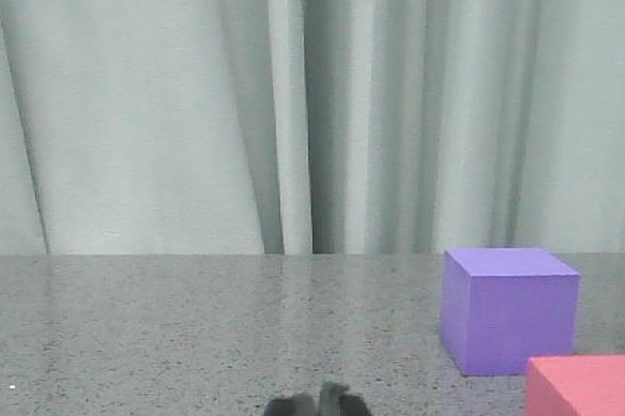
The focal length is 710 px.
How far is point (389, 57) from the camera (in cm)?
63.8
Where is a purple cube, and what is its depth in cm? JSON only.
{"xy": [508, 298], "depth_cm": 39.4}
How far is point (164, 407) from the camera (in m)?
0.370
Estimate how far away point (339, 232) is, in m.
0.691
